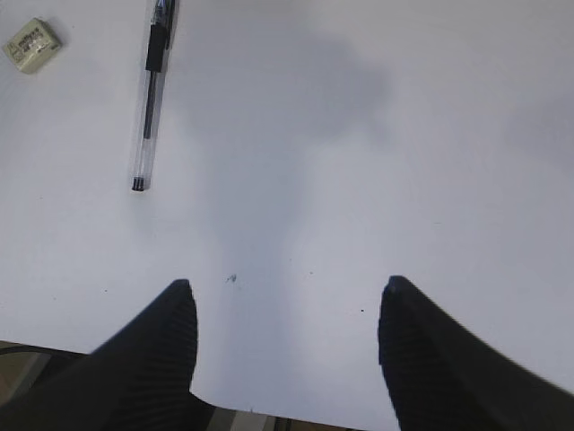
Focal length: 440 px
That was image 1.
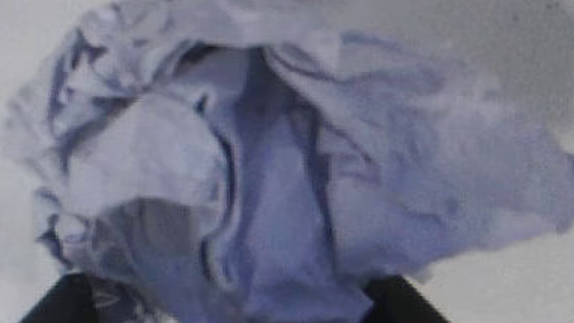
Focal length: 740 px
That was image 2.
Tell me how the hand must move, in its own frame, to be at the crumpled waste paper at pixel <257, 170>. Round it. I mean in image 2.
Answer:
The move is 0 centimetres right, 3 centimetres up and 2 centimetres back.
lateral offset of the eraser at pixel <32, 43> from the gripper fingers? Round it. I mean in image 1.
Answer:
Looks like 17 centimetres left.
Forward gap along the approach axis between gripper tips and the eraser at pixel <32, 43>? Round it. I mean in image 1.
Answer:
The eraser at pixel <32, 43>: 22 centimetres.
